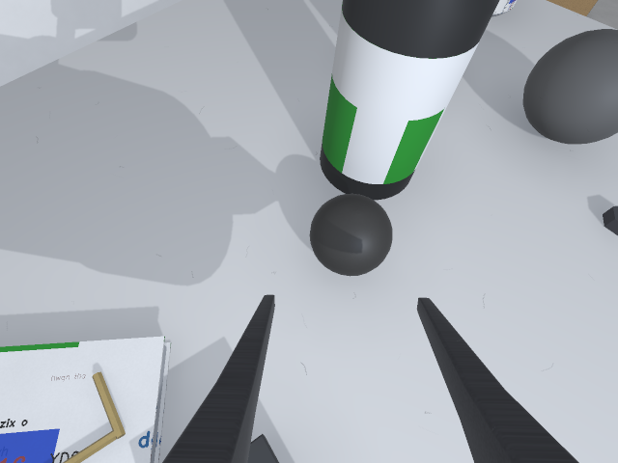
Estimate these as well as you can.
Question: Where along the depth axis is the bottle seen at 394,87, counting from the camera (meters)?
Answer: 0.147 m.

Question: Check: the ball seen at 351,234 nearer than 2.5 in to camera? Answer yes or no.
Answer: No.

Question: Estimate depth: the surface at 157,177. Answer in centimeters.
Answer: 20.9 cm.

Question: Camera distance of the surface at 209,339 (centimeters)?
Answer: 16.5 cm.

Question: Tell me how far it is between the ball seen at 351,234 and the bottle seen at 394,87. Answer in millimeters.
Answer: 63 mm.

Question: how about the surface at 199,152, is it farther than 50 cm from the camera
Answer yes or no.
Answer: No.

